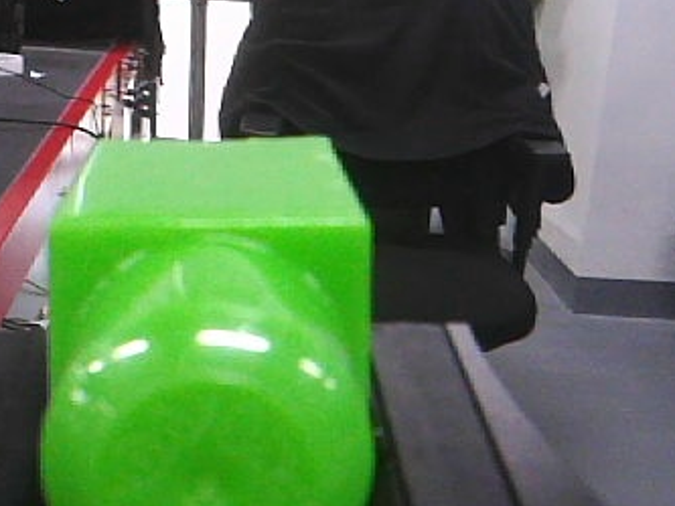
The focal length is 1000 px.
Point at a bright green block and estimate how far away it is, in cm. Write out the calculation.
Location: (209, 446)
Opposite edges: (53, 387), (367, 387)
Size in pixels = 367 - 53 = 314 px
Physical size ≈ 2.7 cm
Depth = focal length × physical size / size in pixels = 1000 × 2.7 / 314 = 8.6 cm
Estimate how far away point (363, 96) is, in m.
2.04
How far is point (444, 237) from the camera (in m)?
2.06
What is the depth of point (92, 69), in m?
1.98
